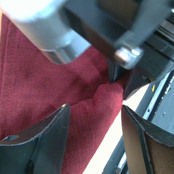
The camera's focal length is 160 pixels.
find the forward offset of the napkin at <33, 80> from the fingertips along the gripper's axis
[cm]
2.6
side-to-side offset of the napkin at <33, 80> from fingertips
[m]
0.063 to the left
